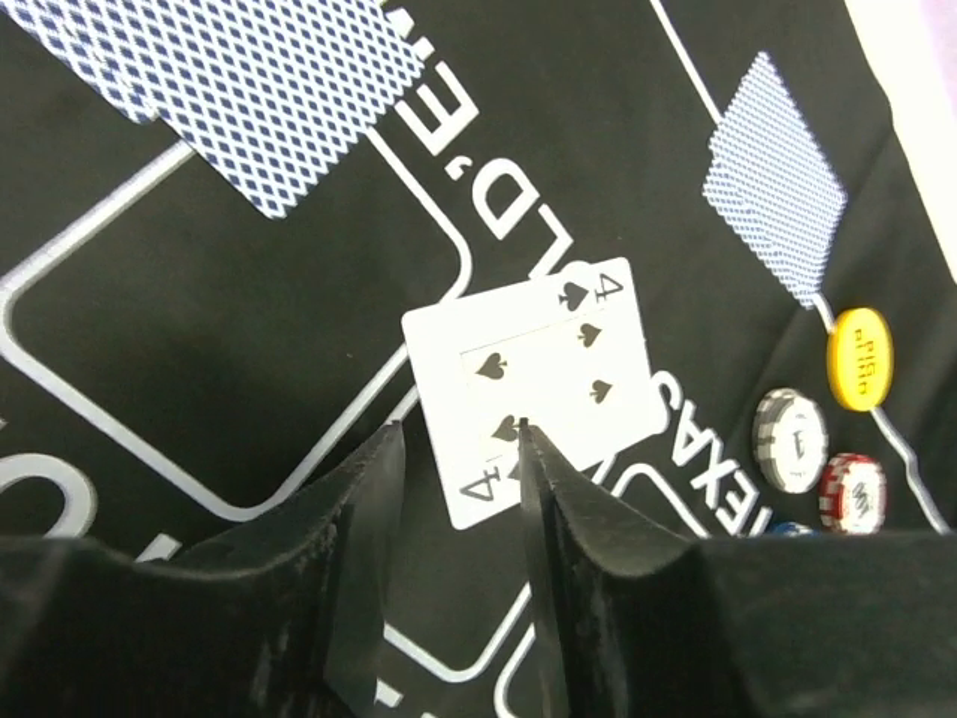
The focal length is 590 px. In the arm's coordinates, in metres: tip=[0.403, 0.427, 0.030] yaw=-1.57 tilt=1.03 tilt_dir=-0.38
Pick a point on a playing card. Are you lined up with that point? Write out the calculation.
Playing card: pixel (546, 350)
Where the gripper would land if lowered vertically: (433, 436)
Offset right in the image: about 0.039 m
Offset up in the image: about 0.025 m
Image right, in the arm's axes = (cos(yaw), sin(yaw)) = (cos(-1.57), sin(-1.57)) = (0.001, -1.000)
Image up, in the arm's axes = (-sin(yaw), cos(yaw)) = (1.000, 0.001)
Move = offset right * image right + offset up * image up = 0.039 * (0.001, -1.000) + 0.025 * (1.000, 0.001) = (0.025, -0.039) m
Target = tip + move = (0.403, 0.427) + (0.025, -0.039) = (0.428, 0.388) m
Distance to move = sqrt(0.025^2 + (-0.039)^2) = 0.046 m
Lined up (within 0.02 m)? 0.046 >= 0.02, so no
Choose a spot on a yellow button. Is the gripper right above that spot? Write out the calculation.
Yellow button: pixel (859, 344)
Where the gripper would land if lowered vertically: (433, 436)
Offset right in the image: about 0.228 m
Offset up in the image: about 0.033 m
Image right, in the arm's axes = (cos(yaw), sin(yaw)) = (cos(-1.57), sin(-1.57)) = (0.001, -1.000)
Image up, in the arm's axes = (-sin(yaw), cos(yaw)) = (1.000, 0.001)
Move = offset right * image right + offset up * image up = 0.228 * (0.001, -1.000) + 0.033 * (1.000, 0.001) = (0.033, -0.228) m
Target = tip + move = (0.403, 0.427) + (0.033, -0.228) = (0.436, 0.199) m
Distance to move = sqrt(0.033^2 + (-0.228)^2) = 0.230 m
Lined up (within 0.02 m)? 0.230 >= 0.02, so no
